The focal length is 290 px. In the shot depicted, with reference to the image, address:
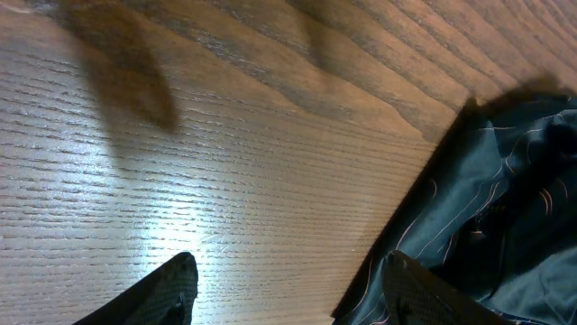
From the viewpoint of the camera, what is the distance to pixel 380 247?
0.20 metres

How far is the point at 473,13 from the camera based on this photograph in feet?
0.50

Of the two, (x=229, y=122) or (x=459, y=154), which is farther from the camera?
(x=459, y=154)

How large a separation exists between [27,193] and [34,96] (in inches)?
1.48

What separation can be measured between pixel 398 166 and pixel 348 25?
91mm

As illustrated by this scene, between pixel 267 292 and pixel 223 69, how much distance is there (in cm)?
13.6

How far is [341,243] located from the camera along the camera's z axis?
0.19 metres

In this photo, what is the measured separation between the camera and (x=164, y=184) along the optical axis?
126 mm

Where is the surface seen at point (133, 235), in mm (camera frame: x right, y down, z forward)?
(-71, 32, 131)

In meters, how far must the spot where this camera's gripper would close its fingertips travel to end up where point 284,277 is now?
0.10

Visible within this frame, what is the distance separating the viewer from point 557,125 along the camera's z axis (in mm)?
188

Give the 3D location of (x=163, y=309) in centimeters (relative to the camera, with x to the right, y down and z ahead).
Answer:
(-3.2, 3.7, 7.3)

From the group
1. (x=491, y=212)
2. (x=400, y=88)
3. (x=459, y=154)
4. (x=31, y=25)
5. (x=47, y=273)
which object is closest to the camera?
(x=31, y=25)

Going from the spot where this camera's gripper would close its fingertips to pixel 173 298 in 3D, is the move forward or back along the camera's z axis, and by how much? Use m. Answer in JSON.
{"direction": "back", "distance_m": 0.018}

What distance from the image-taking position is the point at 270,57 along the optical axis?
0.395 ft

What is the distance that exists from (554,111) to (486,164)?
54 mm

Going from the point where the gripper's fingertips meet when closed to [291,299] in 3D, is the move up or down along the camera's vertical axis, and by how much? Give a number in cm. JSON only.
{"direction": "down", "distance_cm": 5.7}

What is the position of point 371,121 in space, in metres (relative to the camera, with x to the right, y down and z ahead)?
(0.043, -0.022, 0.156)

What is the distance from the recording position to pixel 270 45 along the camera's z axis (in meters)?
0.12

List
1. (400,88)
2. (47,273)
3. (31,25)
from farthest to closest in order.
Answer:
(400,88), (47,273), (31,25)

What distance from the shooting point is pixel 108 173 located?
0.12 metres

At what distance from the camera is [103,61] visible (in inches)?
3.90

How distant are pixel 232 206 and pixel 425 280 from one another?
0.316 ft

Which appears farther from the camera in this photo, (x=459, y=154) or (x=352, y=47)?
(x=459, y=154)

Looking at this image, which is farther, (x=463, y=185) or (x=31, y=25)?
(x=463, y=185)

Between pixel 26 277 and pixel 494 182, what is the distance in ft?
0.85

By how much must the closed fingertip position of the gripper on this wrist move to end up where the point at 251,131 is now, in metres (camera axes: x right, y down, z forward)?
(-0.017, -0.048, 0.036)
